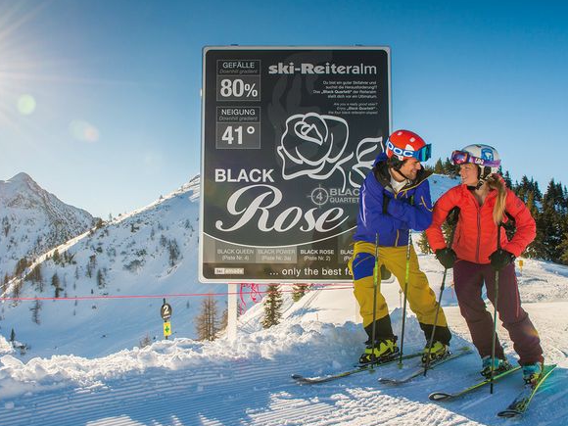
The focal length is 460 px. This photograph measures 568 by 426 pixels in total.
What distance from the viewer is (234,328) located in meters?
5.76

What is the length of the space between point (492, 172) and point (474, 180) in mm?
149

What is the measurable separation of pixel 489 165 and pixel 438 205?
55 centimetres

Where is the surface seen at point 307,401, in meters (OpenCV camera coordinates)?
(0.17, 1.36, 3.36)

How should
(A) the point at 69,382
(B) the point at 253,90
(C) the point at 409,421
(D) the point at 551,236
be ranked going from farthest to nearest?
(D) the point at 551,236 → (B) the point at 253,90 → (A) the point at 69,382 → (C) the point at 409,421

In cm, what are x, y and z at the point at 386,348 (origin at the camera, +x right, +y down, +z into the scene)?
(95, 126, 433)

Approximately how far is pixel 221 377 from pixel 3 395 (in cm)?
157

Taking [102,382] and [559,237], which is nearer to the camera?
[102,382]

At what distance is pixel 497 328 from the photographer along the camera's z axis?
652 centimetres

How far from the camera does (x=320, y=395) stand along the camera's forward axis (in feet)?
11.5

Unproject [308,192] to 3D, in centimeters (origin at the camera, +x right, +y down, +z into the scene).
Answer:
(32, -27, 599)

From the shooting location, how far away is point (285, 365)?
4246mm

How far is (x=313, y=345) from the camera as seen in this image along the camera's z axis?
475cm

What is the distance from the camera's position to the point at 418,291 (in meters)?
4.39

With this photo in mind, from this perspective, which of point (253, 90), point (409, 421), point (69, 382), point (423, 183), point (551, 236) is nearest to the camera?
point (409, 421)

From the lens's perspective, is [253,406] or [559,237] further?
[559,237]

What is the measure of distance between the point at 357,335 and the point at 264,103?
306 centimetres

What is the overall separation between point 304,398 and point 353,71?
13.5 feet

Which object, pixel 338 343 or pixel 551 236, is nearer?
pixel 338 343

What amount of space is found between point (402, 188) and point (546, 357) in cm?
238

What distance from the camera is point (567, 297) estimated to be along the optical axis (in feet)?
68.5

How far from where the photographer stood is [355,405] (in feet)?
10.7

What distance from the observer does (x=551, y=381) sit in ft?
12.4
